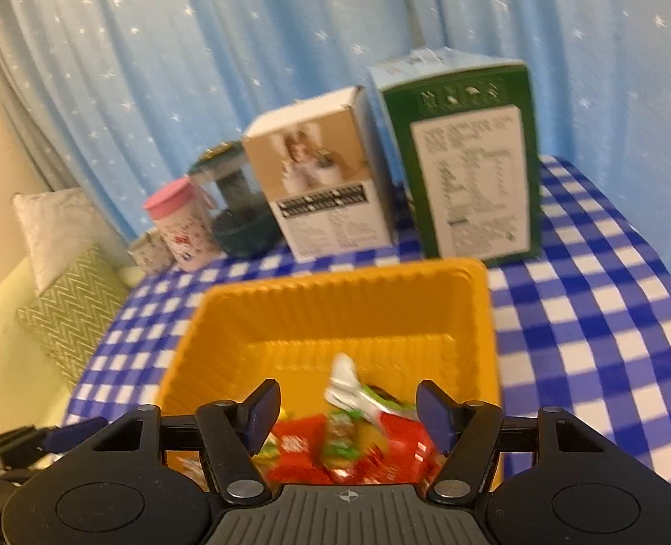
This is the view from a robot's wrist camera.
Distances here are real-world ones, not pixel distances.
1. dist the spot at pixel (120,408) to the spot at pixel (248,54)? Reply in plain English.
Somewhere around 63.9 cm.
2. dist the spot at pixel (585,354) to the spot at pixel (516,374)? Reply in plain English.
Somewhere around 6.4 cm.
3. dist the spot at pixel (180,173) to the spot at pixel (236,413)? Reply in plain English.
Somewhere around 93.8 cm.
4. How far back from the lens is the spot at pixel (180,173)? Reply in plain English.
Looks like 88.0 cm.
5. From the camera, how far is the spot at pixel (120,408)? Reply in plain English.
36.0 cm, roughly.
